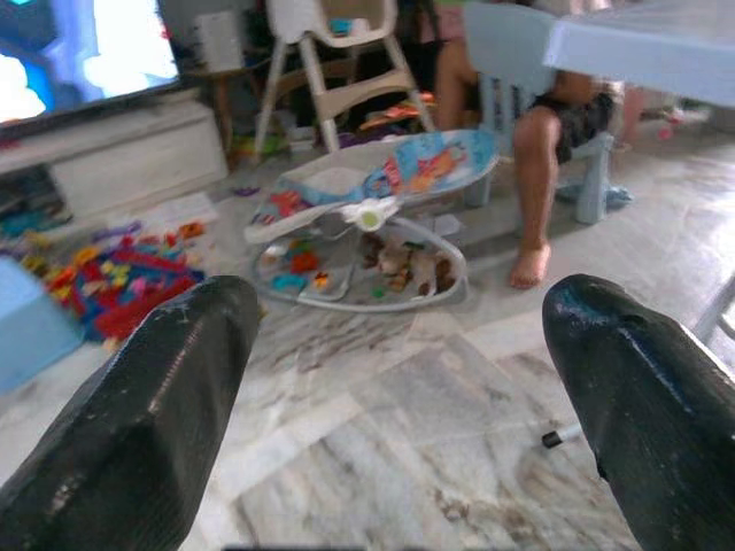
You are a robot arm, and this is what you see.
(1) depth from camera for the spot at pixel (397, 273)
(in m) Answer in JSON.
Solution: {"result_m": 1.326}
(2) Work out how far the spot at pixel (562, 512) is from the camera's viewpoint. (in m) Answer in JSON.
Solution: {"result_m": 0.820}
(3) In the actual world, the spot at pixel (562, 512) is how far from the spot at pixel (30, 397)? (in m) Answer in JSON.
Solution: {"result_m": 1.169}
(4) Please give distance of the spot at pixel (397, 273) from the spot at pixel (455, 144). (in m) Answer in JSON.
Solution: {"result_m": 0.390}
